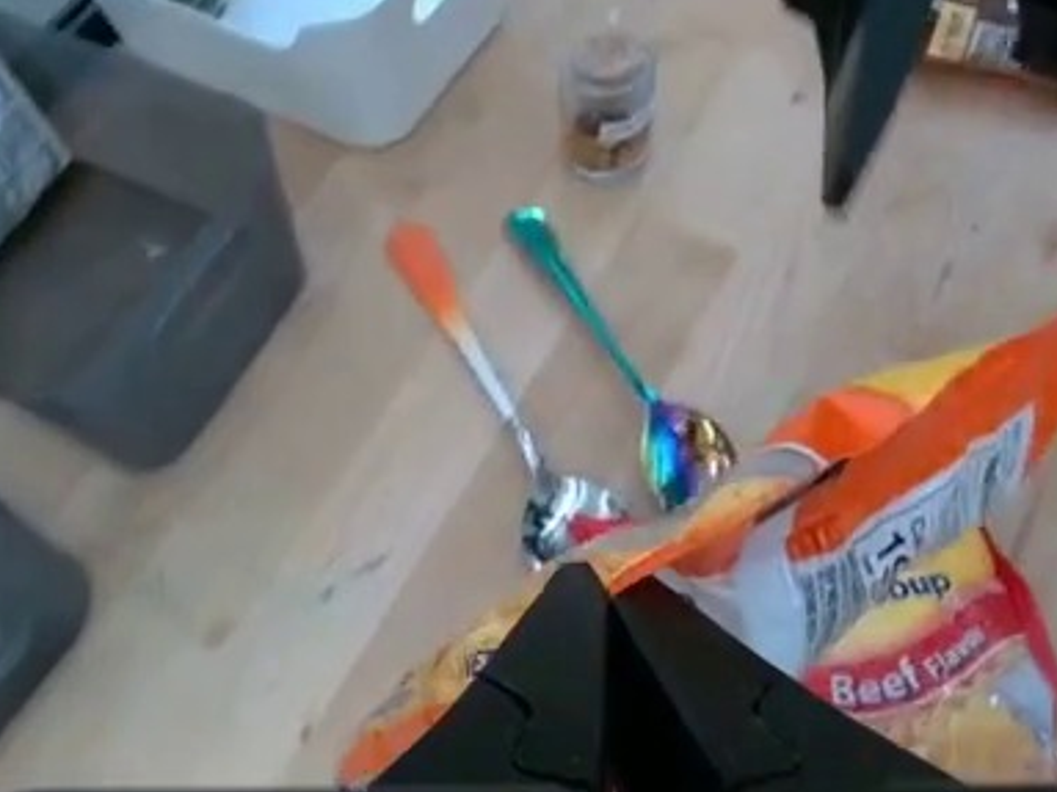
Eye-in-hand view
Before I do anything, I need to know how wide the small jar at (605,81) is. (in millimeters) Format: JSON
=> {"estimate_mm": 36}
What is the length of the small jar at (605,81) at its widest or tallest, whichever is longer in millimeters? Format: JSON
=> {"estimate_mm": 64}
